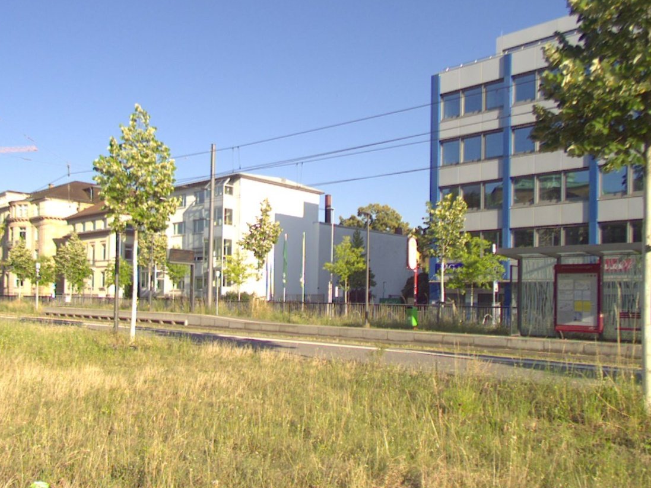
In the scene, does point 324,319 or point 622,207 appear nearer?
point 324,319

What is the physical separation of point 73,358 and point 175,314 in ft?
76.9

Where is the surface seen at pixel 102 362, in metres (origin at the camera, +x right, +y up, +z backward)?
(-4.17, -2.16, -10.54)

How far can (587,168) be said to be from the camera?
38.9 metres

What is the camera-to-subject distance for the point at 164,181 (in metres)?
13.2

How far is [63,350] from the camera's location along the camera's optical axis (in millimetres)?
11729

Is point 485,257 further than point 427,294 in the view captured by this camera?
No

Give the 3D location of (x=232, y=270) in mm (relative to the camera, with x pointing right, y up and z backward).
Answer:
(-8024, -2209, -49871)

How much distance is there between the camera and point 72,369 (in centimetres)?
999

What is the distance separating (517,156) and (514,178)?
1495 millimetres

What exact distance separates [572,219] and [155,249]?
84.7 feet

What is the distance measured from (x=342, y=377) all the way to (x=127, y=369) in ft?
12.1

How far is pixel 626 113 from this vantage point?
20.8 ft

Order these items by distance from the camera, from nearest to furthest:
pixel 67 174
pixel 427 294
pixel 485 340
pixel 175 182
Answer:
1. pixel 175 182
2. pixel 485 340
3. pixel 67 174
4. pixel 427 294

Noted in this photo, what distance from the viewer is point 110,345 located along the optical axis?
11.9 m

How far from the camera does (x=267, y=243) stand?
98.6 ft

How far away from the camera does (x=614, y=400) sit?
23.8ft

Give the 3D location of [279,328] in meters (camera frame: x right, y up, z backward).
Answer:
(-1.89, -3.31, -23.60)

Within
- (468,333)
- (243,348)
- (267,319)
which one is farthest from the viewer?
(267,319)

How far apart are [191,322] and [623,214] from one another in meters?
25.9

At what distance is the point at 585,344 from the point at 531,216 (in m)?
24.4

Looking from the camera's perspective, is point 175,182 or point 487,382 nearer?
point 487,382

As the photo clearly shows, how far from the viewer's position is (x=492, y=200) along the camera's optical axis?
43801 millimetres
